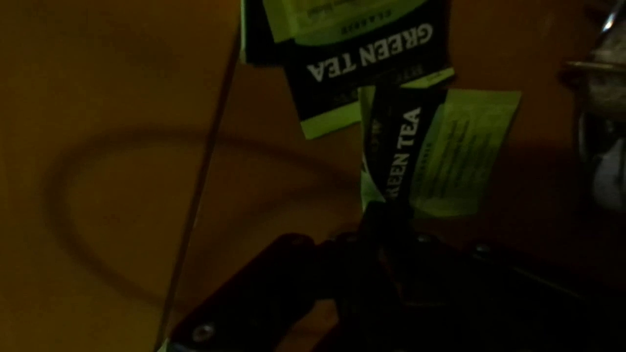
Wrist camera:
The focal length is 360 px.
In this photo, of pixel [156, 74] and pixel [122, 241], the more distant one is pixel [122, 241].
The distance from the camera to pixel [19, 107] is 0.124 metres.
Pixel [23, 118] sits 0.126 metres from the camera.
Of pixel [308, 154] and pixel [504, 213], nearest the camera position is pixel [308, 154].
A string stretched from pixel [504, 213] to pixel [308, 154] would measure 0.120 metres.
